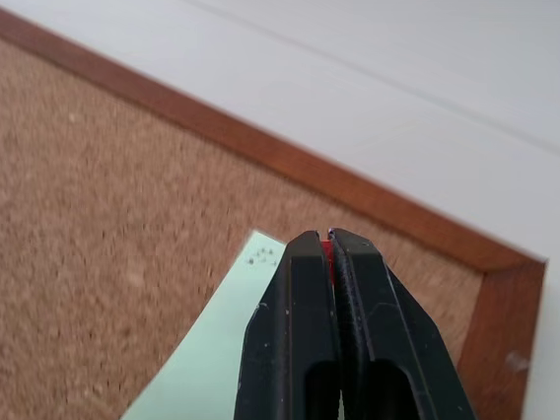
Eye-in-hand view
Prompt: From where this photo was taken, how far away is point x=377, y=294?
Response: roughly 6.8 cm

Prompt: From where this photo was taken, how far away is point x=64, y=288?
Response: roughly 11.6 cm

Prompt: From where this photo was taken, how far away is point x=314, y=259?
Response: roughly 7.7 cm

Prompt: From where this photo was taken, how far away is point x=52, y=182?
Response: roughly 14.0 cm

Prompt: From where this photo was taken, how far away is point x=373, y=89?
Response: roughly 21.8 cm

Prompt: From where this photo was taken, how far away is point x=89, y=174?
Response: roughly 14.4 cm

